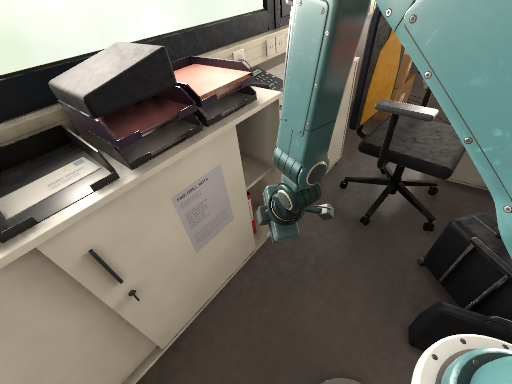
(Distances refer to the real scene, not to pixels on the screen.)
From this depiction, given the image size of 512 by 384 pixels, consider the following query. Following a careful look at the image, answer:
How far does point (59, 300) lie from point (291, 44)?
0.785 meters

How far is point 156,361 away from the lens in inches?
42.59

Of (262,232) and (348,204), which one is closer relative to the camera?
(262,232)

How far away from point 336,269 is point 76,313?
3.820ft

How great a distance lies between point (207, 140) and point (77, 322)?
2.113 ft

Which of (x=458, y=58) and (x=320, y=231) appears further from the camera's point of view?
(x=320, y=231)

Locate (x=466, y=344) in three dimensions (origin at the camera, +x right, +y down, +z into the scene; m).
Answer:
(0.242, 0.175, 0.273)

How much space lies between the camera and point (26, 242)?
0.478 m

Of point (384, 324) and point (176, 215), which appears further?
point (384, 324)

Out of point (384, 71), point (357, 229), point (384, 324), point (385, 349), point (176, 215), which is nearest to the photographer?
point (176, 215)

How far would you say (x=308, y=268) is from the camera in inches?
52.99

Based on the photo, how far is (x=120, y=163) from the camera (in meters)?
0.665

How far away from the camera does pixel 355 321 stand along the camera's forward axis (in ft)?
3.689

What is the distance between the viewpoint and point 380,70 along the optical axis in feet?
3.930

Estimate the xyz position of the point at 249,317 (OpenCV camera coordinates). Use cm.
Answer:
(-3.2, 62.7, 118.3)

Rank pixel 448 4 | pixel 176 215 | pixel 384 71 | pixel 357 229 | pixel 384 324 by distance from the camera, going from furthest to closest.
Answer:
pixel 357 229, pixel 384 71, pixel 384 324, pixel 176 215, pixel 448 4

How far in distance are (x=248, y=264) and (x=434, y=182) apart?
1375 millimetres

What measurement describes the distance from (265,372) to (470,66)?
4.021 feet

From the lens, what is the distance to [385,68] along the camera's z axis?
123.5 centimetres

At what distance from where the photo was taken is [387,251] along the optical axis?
137.7 centimetres

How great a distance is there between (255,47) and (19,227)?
1.288 metres

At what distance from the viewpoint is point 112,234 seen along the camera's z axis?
24.48 inches

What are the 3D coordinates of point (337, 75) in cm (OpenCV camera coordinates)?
(7.5, -10.7, 21.8)
